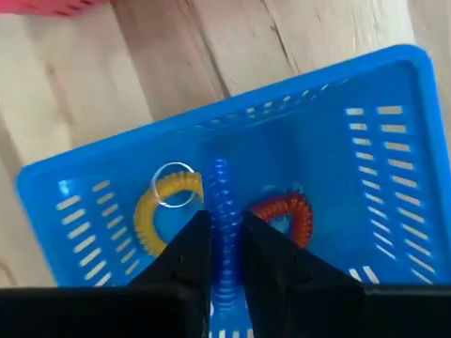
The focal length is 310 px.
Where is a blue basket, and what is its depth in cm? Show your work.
Pixel: (381, 103)
Edges: (37, 237), (450, 161)
Apparent span = sqrt((450 - 37)^2 + (237 - 161)^2) = 420 px
Actual span ≈ 15.4 cm
Distance = focal length * actual span / apparent span = 310 * 15.4 / 420 = 11.4 cm
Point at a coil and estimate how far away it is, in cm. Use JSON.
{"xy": [220, 225], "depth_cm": 9.5}
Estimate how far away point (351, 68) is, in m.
0.096
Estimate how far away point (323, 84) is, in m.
0.098
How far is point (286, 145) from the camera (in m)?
0.157
